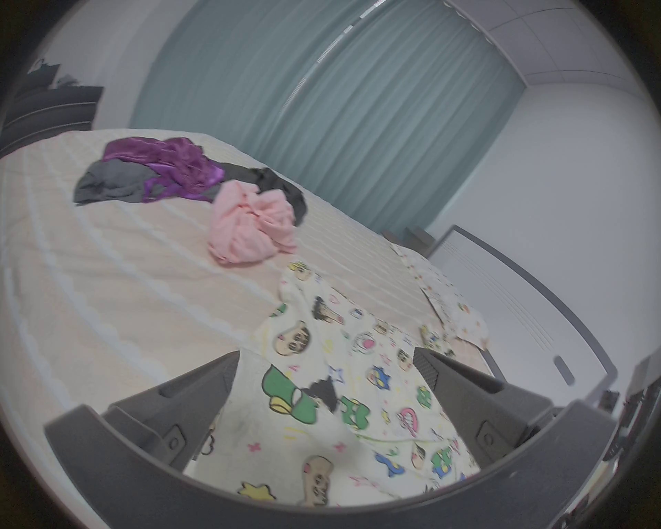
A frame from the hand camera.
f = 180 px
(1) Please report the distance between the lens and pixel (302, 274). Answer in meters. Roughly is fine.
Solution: 0.32 meters
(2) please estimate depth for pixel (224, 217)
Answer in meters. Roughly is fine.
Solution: 0.24 meters
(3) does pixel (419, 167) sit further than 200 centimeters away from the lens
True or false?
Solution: false
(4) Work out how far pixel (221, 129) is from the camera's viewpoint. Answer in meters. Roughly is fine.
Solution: 1.10 meters
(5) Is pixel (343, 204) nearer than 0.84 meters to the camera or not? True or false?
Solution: false
